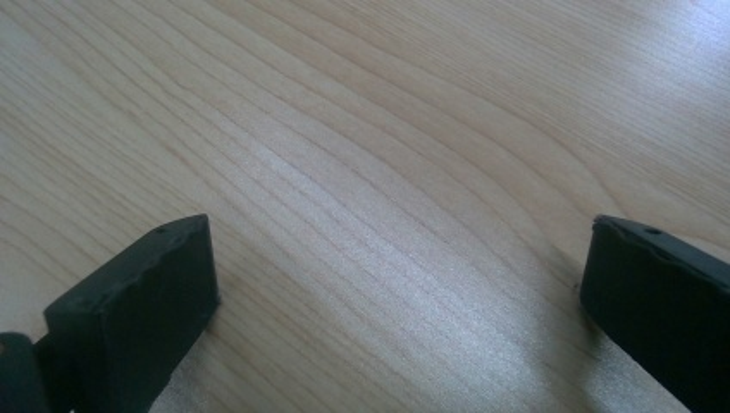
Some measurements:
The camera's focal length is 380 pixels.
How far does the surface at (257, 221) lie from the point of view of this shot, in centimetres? 10.6 cm
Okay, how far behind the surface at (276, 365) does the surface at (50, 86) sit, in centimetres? 3.8 cm
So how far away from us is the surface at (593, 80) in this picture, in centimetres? 12.9 cm
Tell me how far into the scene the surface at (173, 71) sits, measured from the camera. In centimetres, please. 13.1 cm
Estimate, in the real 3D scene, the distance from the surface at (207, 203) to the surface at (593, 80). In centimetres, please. 13.4 cm
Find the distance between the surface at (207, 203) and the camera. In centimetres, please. 10.8 cm
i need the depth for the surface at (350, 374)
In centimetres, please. 8.9 cm
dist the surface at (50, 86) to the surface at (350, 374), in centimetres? 13.9 cm
